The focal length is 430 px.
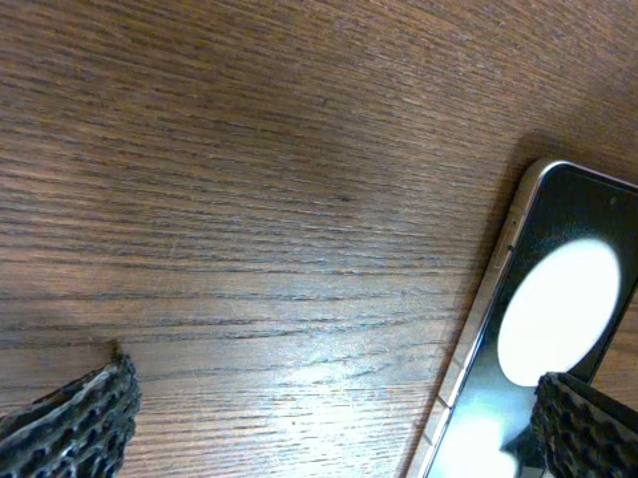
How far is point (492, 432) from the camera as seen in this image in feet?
0.487

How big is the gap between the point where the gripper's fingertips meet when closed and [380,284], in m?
0.034

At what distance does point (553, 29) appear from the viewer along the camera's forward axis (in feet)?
0.366

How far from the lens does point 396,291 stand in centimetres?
12.1

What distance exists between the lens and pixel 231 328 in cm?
10.5

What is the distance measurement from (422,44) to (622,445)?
9.0 centimetres

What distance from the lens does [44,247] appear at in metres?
0.085

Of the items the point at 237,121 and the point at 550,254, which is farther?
the point at 550,254

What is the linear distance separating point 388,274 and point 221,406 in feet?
0.182

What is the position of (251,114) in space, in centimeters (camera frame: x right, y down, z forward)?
(-1.4, -2.6, 9.1)

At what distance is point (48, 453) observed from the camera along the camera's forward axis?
0.234ft

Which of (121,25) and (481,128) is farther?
(481,128)

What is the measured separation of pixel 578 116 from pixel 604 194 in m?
0.025

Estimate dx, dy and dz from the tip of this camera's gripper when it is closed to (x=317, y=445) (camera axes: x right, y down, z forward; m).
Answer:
(-0.005, 0.028, 0.033)

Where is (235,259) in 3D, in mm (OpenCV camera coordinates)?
(-19, 5, 100)

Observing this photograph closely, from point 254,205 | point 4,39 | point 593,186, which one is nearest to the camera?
point 4,39

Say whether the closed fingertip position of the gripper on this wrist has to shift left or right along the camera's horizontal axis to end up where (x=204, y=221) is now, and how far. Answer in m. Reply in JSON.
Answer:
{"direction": "left", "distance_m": 0.029}

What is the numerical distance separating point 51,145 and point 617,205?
15.2cm

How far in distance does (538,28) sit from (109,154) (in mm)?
108

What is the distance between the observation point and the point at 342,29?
92mm

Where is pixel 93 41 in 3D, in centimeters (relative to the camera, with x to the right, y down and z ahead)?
(-3.9, -3.5, 7.7)

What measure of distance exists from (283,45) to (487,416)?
132 millimetres

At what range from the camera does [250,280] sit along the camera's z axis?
0.103m

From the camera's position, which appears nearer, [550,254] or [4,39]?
[4,39]

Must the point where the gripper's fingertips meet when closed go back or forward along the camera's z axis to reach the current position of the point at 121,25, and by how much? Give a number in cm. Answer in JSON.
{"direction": "back", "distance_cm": 1.7}

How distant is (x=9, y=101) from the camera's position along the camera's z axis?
0.249 ft

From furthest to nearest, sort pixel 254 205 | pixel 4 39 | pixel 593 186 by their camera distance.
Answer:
pixel 593 186
pixel 254 205
pixel 4 39
